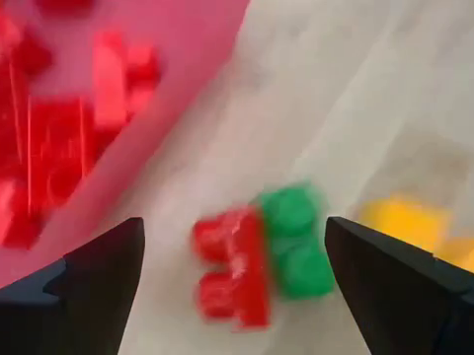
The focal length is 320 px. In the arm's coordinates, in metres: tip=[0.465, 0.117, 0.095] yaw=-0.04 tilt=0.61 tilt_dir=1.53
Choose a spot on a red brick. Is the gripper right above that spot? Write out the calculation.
Red brick: pixel (229, 271)
Spot straight below the gripper: (222, 247)
Offset right in the image ≈ 0.004 m
Offset up in the image ≈ -0.013 m
Image right, in the arm's axes = (cos(yaw), sin(yaw)) = (cos(-0.04), sin(-0.04)) = (0.999, -0.040)
Image up, in the arm's axes = (-sin(yaw), cos(yaw)) = (0.040, 0.999)
Move = offset right × image right + offset up × image up = 0.004 × (0.999, -0.040) + (-0.013) × (0.040, 0.999) = (0.003, -0.013) m
Target = tip + move = (0.465, 0.117) + (0.003, -0.013) = (0.468, 0.104) m
Length of the move = √(0.003² + (-0.013)²) = 0.013 m
Lined up (within 0.02 m)? 0.013 < 0.02, so yes
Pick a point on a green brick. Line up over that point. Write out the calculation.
Green brick: pixel (294, 246)
Spot straight below the gripper: (222, 247)
Offset right in the image ≈ 0.037 m
Offset up in the image ≈ 0.000 m
Image right, in the arm's axes = (cos(yaw), sin(yaw)) = (cos(-0.04), sin(-0.04)) = (0.999, -0.040)
Image up, in the arm's axes = (-sin(yaw), cos(yaw)) = (0.040, 0.999)
Move = offset right × image right + offset up × image up = 0.037 × (0.999, -0.040) + 0.000 × (0.040, 0.999) = (0.037, -0.001) m
Target = tip + move = (0.465, 0.117) + (0.037, -0.001) = (0.502, 0.116) m
Length of the move = √(0.037² + (-0.001)²) = 0.037 m
Lined up already (within 0.02 m)? 0.037 ≥ 0.02, so no
